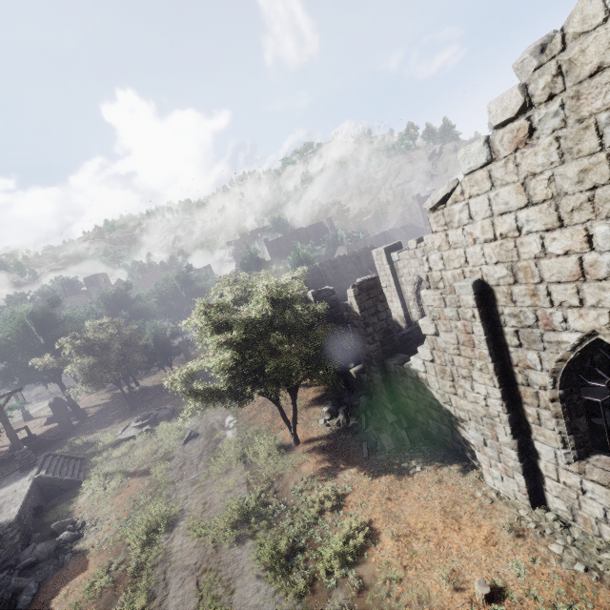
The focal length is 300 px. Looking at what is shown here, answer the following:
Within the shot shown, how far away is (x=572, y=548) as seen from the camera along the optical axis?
6484mm

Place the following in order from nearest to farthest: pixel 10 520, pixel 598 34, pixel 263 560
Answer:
pixel 598 34
pixel 263 560
pixel 10 520

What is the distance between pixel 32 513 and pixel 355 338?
18949mm

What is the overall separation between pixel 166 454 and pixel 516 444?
1779 cm

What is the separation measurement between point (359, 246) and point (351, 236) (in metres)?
15.6

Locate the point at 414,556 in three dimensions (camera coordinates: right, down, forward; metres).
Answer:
(2.66, 6.11, 7.43)

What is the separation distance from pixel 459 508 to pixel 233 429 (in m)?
12.9

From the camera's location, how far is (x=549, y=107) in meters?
4.52

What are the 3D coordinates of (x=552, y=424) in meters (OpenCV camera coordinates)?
(5.28, 2.56, 6.52)

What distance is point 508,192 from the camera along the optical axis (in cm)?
550

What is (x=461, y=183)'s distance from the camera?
6.24 meters

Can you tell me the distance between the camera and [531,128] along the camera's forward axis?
482cm

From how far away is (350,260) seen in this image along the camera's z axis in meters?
28.1

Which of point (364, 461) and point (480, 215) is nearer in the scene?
point (480, 215)

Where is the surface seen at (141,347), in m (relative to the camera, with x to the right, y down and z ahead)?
(-16.31, 4.23, 30.44)

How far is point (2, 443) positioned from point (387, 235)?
62.1 m

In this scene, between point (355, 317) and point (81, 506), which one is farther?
point (81, 506)

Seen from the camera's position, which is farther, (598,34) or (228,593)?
(228,593)

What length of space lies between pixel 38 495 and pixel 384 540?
18.5 metres

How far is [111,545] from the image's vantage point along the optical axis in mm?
11867

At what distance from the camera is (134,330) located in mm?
31094

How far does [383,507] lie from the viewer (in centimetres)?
911

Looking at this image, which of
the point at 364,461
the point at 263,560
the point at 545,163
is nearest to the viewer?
the point at 545,163
